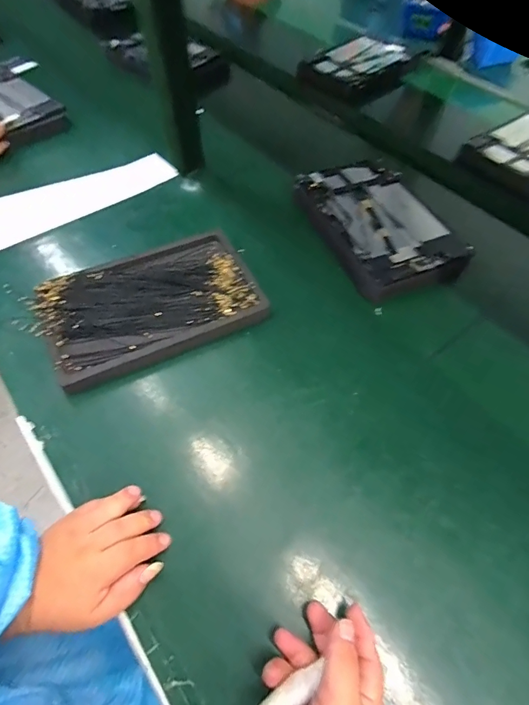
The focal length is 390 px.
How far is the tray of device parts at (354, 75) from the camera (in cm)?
82.7
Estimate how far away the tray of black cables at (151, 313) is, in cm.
47.4
